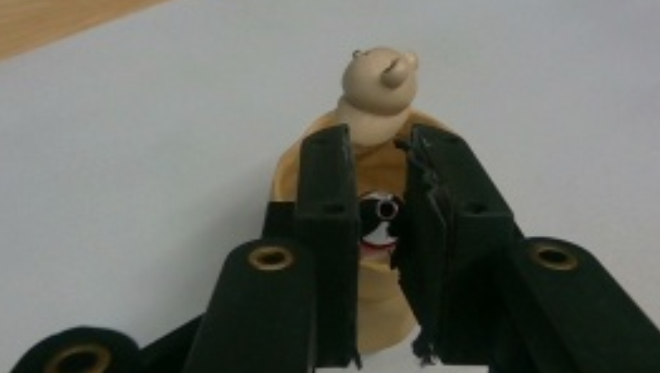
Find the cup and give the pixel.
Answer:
[285, 182]

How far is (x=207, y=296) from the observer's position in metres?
0.243

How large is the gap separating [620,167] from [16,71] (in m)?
0.357

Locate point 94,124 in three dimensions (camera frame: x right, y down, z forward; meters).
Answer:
(-0.127, -0.034, 0.293)

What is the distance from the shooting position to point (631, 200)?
0.307m

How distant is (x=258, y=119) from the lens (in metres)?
0.310

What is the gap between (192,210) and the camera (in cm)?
26.9

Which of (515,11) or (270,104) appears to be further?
(515,11)

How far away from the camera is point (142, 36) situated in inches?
13.41

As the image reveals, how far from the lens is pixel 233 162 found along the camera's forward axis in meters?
0.289

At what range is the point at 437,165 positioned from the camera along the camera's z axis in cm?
9.1

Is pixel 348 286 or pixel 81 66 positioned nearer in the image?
pixel 348 286

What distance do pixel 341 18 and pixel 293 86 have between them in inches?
3.12

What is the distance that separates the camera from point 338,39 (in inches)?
14.29

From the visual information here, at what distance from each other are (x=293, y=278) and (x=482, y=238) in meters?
0.028

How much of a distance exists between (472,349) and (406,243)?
21 millimetres

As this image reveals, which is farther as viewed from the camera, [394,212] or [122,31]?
[122,31]

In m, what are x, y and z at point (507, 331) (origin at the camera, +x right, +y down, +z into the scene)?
(0.024, 0.019, 0.075)
